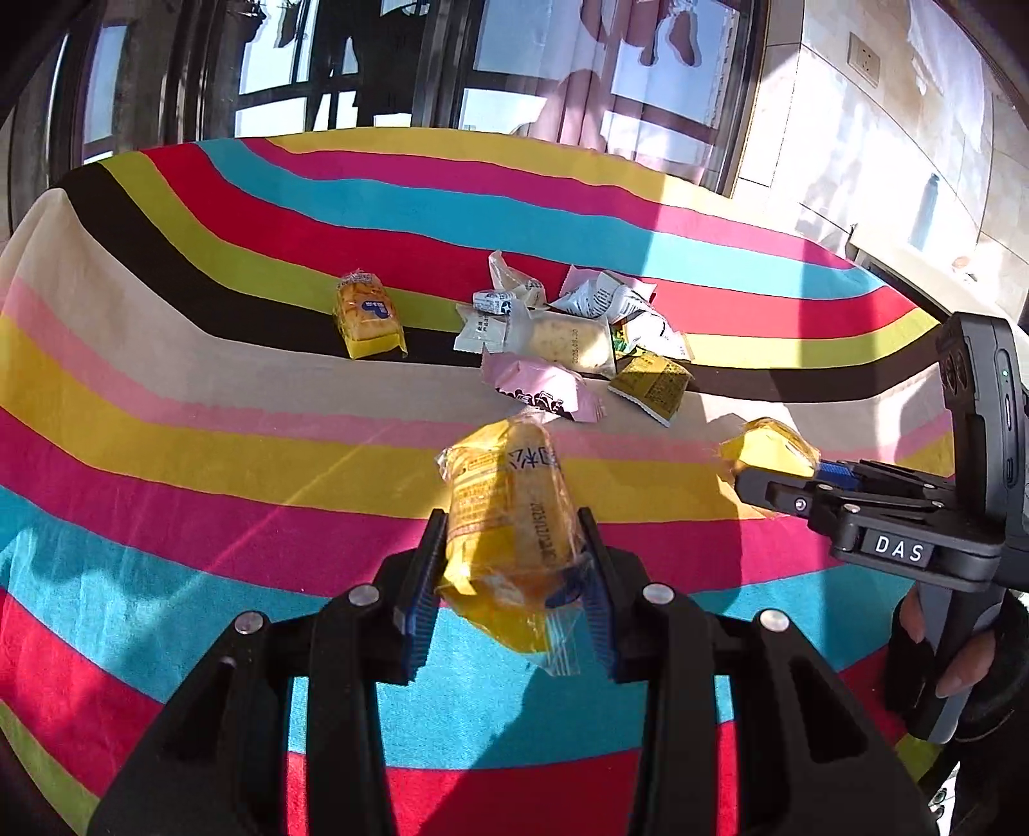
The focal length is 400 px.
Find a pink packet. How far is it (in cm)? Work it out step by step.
Location: (534, 381)
Opposite edges: (535, 406), (550, 362)
Span in the image = √((550 − 535)² + (406 − 362)²) = 46 px
Real span ≈ 2.8 cm
Depth = focal length × real span ÷ span in the image = 400 × 2.8 ÷ 46 = 24.3 cm
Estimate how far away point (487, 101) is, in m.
0.586
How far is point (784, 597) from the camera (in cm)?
15.6
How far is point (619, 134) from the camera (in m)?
0.632
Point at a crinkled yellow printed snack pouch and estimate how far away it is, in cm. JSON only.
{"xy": [516, 555], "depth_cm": 9.3}
